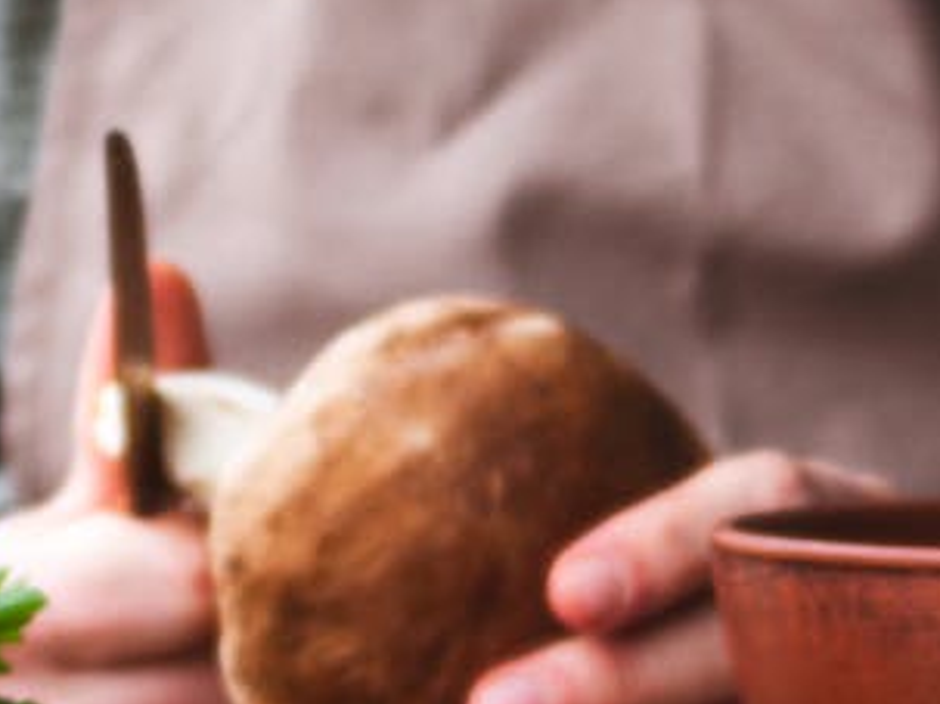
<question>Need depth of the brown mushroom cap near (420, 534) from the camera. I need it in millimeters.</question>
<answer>887 millimeters or so.</answer>
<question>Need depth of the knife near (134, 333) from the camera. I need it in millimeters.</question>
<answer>909 millimeters or so.</answer>
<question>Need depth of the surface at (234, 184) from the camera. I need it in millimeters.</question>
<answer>1215 millimeters or so.</answer>
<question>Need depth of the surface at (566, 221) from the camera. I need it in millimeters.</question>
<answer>1192 millimeters or so.</answer>
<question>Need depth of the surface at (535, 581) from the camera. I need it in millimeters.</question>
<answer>900 millimeters or so.</answer>
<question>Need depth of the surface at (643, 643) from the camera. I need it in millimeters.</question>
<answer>914 millimeters or so.</answer>
